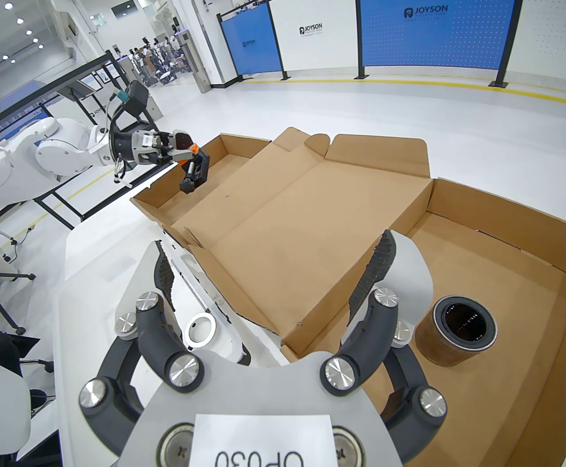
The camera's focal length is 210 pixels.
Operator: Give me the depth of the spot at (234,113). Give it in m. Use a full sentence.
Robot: In this image, the depth of the spot at (234,113) is roughly 3.01m.
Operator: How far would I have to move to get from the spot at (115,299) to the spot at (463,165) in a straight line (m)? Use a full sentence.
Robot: The spot at (115,299) and the spot at (463,165) are 1.79m apart.
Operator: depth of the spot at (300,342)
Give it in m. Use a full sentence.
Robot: The spot at (300,342) is at a depth of 0.24m.
